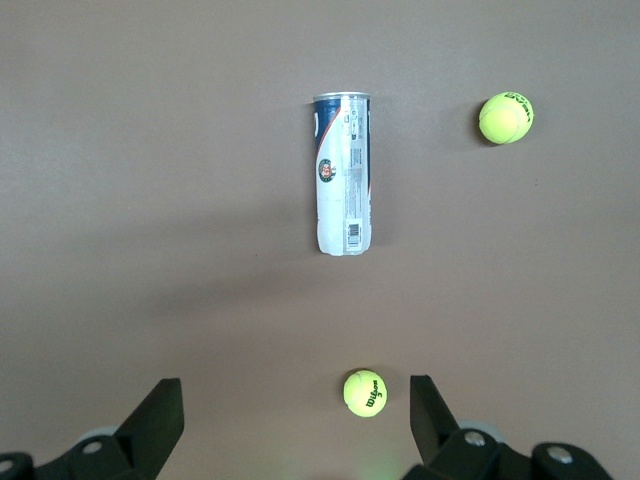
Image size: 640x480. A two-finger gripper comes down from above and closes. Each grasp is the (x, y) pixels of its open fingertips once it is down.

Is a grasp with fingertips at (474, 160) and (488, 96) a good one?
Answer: No

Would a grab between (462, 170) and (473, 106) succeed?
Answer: No

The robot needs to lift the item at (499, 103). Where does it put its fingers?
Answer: [[499, 85], [504, 150]]

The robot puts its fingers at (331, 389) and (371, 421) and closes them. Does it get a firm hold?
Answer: No

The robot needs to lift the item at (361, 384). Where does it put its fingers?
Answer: [[337, 396], [391, 386]]

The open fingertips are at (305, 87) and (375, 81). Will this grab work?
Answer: No

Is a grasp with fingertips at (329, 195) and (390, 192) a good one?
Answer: No

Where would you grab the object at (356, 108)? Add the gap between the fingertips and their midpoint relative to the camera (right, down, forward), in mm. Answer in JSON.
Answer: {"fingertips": [[308, 178], [375, 175]], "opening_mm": 90, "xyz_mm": [27, -87, 521]}

